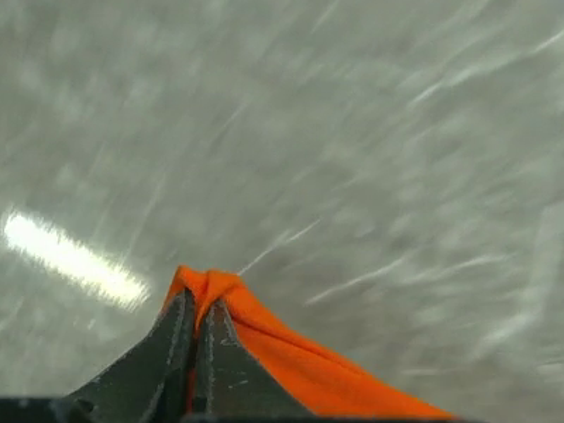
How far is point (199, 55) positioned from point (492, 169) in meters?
0.242

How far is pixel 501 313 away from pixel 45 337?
0.322m

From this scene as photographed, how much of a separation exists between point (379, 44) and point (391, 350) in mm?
231

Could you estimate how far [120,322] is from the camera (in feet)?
1.084

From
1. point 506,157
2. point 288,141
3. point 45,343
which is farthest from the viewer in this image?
point 506,157

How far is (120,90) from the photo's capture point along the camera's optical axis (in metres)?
0.363

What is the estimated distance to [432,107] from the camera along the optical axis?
44.4 cm

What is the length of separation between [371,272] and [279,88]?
0.481 feet

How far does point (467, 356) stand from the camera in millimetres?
406

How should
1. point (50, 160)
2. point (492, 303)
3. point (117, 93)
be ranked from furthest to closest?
point (492, 303) > point (117, 93) > point (50, 160)

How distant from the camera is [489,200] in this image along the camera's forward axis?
1.451 feet

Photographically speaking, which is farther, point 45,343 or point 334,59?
point 334,59

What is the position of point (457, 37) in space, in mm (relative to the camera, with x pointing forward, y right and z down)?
(467, 140, -139)

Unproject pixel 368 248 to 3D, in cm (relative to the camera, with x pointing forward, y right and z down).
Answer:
(39.8, 6.0, 2.7)

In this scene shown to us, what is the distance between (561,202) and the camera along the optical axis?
0.465 m

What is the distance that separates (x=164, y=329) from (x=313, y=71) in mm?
333

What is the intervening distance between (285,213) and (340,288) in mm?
64

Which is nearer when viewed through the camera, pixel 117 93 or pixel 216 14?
pixel 117 93

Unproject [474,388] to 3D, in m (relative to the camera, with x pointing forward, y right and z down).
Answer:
(0.402, 0.137, 0.127)

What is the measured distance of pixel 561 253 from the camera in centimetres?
45.4

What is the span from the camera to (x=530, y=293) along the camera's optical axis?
43.6 centimetres

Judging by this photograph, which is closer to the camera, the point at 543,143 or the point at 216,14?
the point at 216,14

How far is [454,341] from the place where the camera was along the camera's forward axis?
40.5cm
